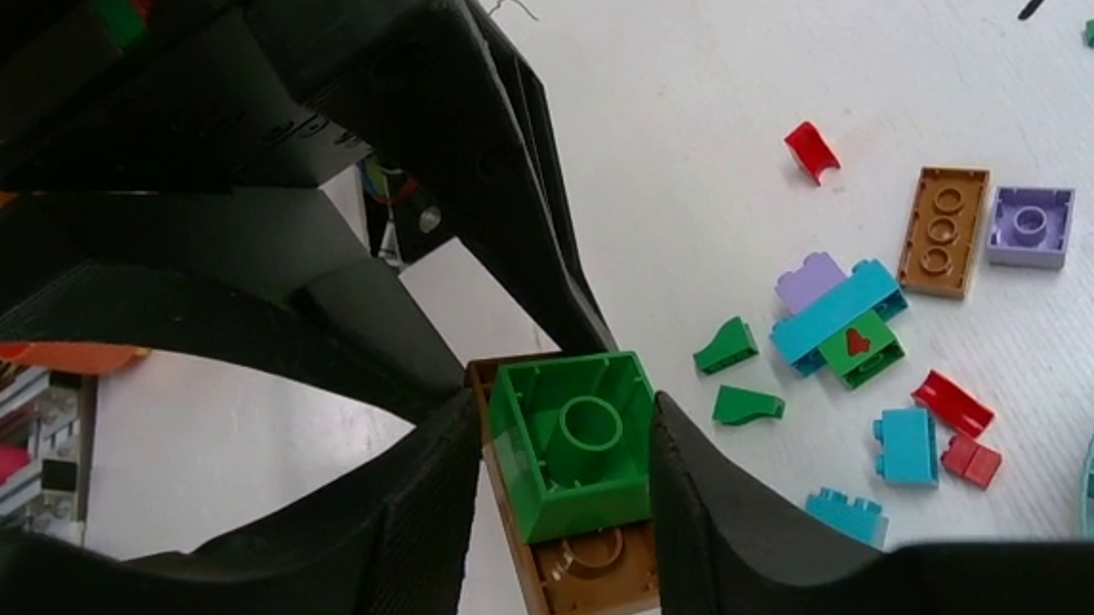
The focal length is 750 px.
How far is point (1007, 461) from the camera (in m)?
0.335
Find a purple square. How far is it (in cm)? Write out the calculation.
Position in the image: (1028, 224)
Edge pixels: (1024, 266), (1033, 188)
Span in pixels = √((1033 - 1024)² + (266 - 188)²) = 79 px
True span ≈ 3.6 cm
Depth = focal length · true span / span in pixels = 750 · 3.6 / 79 = 34.2 cm
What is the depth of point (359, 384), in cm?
15.2
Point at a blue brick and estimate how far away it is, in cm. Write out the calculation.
Position in the image: (907, 442)
Edge pixels: (903, 409), (908, 486)
Span in pixels = √((908 - 903)² + (486 - 409)²) = 77 px
True span ≈ 3.3 cm
Depth = focal length · true span / span in pixels = 750 · 3.3 / 77 = 32.1 cm
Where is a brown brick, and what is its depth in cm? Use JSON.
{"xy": [598, 572], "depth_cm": 15.0}
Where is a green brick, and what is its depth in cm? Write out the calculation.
Position in the image: (575, 438)
Edge pixels: (564, 358), (586, 531)
Span in pixels = √((586 - 564)² + (531 - 358)²) = 174 px
True span ≈ 3.6 cm
Depth = focal length · true span / span in pixels = 750 · 3.6 / 174 = 15.5 cm
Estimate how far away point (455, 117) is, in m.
0.110
